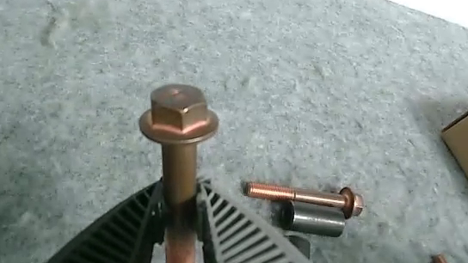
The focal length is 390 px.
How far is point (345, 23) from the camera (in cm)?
39.2
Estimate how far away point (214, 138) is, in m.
0.258
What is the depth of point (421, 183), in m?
0.288
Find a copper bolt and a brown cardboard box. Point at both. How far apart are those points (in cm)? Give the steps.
Copper bolt: at (348, 200), depth ≈ 24.2 cm
Brown cardboard box: at (455, 133), depth ≈ 31.4 cm
Gap in the image plane ≈ 12.2 cm
Depth gap = 31.4 - 24.2 = 7.2 cm
Distance = √(gap in the image plane² + depth gap²) = √(12.2² + 7.2²) = 14.2 cm
